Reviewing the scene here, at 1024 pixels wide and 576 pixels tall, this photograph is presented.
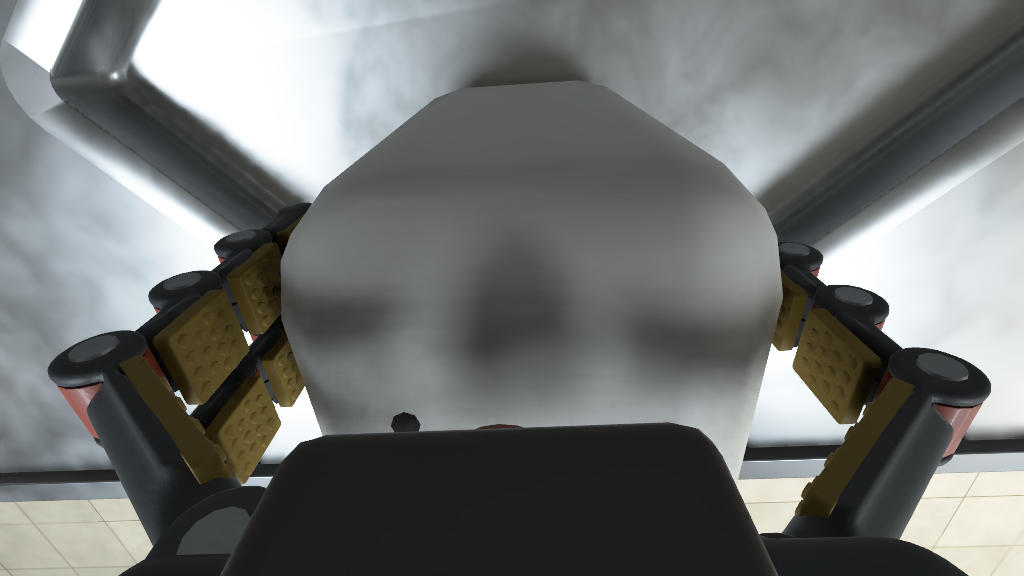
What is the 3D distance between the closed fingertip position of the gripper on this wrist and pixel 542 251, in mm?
80

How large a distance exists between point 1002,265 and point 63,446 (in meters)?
0.772

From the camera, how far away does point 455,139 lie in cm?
12.6

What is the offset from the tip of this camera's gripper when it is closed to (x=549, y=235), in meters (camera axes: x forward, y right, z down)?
(-0.079, 0.004, 0.004)

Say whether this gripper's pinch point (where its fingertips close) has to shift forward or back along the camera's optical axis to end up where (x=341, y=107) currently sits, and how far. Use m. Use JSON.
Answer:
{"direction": "forward", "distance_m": 0.111}

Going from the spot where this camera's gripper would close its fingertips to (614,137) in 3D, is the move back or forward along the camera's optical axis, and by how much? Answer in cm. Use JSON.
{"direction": "back", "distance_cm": 5.3}

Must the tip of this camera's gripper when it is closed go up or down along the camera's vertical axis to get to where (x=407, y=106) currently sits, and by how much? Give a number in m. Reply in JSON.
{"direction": "up", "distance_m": 0.094}

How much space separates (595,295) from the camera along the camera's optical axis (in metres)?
0.089

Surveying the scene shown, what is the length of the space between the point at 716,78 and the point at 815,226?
0.346 feet

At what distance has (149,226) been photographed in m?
0.322

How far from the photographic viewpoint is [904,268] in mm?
328

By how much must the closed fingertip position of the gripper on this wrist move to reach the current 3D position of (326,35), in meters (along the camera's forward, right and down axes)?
(0.093, -0.106, -0.127)

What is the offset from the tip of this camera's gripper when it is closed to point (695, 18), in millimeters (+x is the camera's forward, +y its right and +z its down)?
(86, 96, -132)

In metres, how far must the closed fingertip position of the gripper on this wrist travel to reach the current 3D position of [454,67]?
0.154

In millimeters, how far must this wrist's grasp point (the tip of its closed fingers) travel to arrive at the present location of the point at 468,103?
68

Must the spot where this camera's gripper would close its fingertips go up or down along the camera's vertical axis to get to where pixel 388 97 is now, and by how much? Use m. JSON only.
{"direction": "up", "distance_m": 0.098}

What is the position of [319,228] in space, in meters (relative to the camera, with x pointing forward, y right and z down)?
(0.096, -0.039, -0.012)

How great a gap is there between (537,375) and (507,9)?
23.1cm

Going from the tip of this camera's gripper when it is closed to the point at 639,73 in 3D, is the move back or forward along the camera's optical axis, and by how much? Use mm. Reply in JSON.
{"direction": "forward", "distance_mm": 99}

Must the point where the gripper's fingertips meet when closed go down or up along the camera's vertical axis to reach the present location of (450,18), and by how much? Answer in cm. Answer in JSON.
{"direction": "up", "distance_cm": 13.3}
